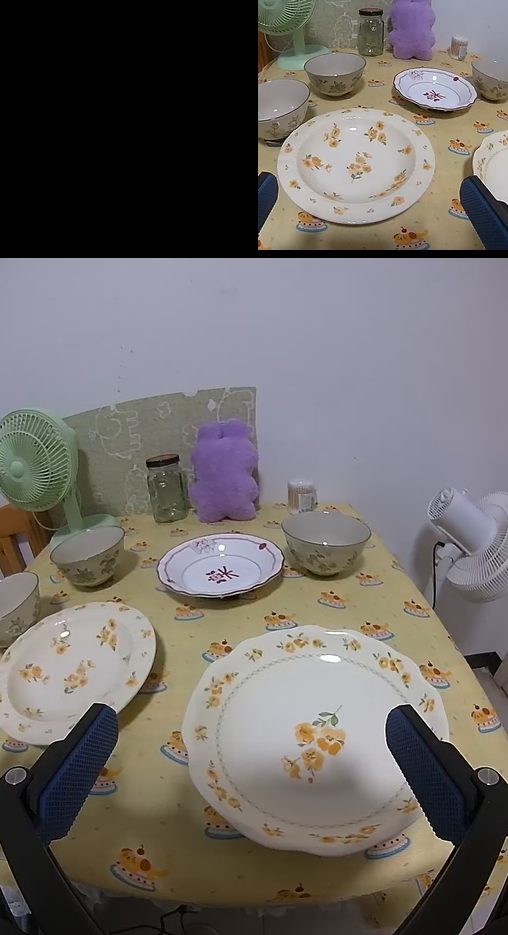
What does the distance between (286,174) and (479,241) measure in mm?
244

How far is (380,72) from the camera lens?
55.7cm

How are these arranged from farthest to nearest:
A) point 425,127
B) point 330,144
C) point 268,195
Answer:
point 425,127 > point 330,144 > point 268,195

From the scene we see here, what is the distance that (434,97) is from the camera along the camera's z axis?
459 millimetres

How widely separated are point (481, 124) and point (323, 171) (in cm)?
29.8

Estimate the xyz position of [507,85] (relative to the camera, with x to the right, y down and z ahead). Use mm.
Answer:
(258, -78, 402)

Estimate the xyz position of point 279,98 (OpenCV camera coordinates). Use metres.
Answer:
(-0.182, -0.045, 0.359)

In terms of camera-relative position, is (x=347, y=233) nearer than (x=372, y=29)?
Yes

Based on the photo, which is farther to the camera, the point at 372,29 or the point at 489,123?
the point at 372,29

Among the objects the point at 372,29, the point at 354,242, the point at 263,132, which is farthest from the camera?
the point at 372,29

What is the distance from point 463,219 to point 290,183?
212 millimetres

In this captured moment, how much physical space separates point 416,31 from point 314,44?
1.134 ft

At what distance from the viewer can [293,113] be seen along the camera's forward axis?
290mm

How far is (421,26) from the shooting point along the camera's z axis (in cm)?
58.9

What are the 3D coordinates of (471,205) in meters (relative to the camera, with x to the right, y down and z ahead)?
(0.043, 0.040, 0.098)

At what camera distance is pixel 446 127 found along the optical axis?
0.388 m

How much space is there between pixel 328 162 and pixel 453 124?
9.08 inches

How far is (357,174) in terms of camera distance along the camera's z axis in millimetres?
291

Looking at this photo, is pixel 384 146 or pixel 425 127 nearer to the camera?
pixel 384 146

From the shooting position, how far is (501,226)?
0.236 feet

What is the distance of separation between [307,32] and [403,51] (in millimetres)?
330

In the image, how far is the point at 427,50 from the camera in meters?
0.619

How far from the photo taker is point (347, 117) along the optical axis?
352 mm
